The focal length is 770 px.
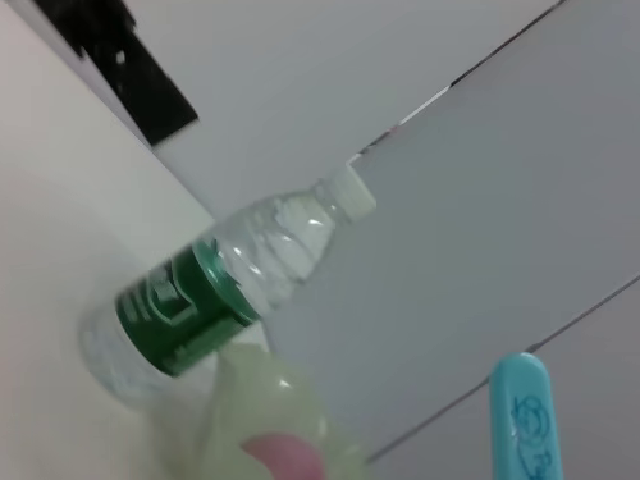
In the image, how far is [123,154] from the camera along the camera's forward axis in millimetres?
759

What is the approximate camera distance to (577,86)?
775mm

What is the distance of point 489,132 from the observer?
0.81 m

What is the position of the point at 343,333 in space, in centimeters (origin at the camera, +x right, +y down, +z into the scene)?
(2.2, 8.9, 73.4)

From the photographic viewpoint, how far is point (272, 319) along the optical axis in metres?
0.81

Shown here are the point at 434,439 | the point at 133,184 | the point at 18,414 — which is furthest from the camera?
the point at 133,184

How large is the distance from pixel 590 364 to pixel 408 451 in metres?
0.15

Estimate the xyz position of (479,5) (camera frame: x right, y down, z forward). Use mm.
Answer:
(180, -265, 873)

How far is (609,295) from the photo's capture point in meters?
0.59

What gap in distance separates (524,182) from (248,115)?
0.32 meters

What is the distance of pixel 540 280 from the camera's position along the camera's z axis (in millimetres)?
637

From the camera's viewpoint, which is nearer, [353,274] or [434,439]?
[434,439]

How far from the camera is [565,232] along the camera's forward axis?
2.155 feet

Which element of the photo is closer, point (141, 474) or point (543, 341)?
point (141, 474)

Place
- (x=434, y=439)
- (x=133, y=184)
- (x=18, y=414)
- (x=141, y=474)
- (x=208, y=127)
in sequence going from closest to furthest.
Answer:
(x=18, y=414)
(x=141, y=474)
(x=434, y=439)
(x=133, y=184)
(x=208, y=127)

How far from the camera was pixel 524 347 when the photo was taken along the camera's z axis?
602mm

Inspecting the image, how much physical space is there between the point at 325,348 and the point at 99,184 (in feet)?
0.84

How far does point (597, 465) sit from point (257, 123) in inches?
21.00

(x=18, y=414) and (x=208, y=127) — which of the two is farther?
(x=208, y=127)

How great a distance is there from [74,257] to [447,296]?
1.078 feet

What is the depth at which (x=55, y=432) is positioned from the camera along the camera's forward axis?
0.36 meters

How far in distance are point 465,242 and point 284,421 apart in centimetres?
27.1

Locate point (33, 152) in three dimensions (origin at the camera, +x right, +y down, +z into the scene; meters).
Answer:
(-0.203, -0.062, 0.560)
